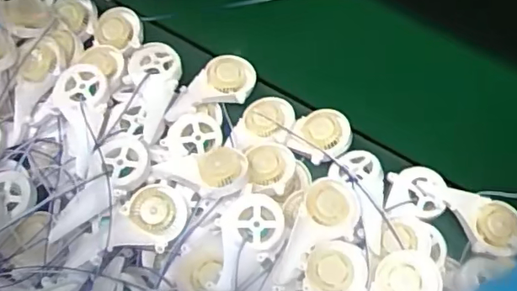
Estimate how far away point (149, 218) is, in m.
0.39
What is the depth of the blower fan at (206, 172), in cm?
41.8
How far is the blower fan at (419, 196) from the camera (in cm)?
43.4
